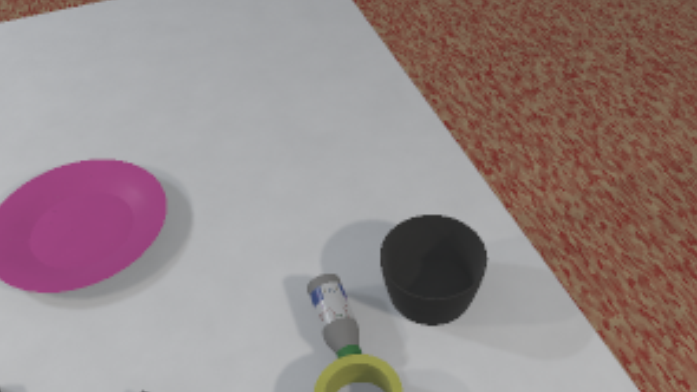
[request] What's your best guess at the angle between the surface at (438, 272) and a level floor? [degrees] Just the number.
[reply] 1
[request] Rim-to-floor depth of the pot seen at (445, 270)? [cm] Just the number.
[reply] 7.4
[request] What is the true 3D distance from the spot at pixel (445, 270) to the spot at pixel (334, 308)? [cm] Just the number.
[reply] 17.5
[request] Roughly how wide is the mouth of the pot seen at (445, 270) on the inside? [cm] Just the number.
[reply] 12.9
